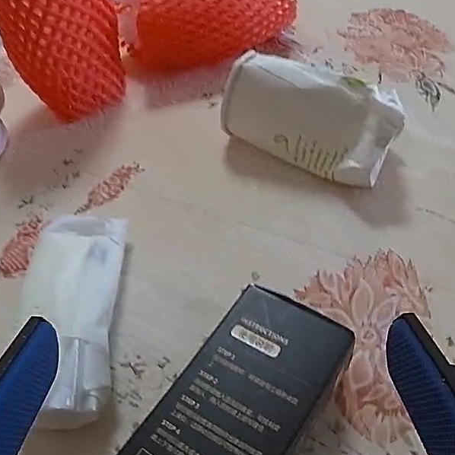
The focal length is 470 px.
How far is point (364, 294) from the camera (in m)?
0.189
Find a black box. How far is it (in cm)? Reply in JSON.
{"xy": [228, 429], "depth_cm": 11.9}
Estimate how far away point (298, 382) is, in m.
0.127
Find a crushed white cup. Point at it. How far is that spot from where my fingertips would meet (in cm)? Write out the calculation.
Where the fingertips would meet: at (226, 330), depth ≈ 12.9 cm
Crushed white cup: at (312, 125), depth ≈ 22.0 cm
Forward = object depth - fingertip depth = 22.0 - 12.9 = 9.1 cm
Right of the fingertips ≈ 4.2 cm
Down from the fingertips ≈ -7.3 cm
Distance = √(forward² + right² + down²) = √(9.1² + 4.2² + (-7.3)²) = 12.4 cm
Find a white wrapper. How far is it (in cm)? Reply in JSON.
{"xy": [76, 307], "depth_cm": 16.7}
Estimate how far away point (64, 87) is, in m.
0.272
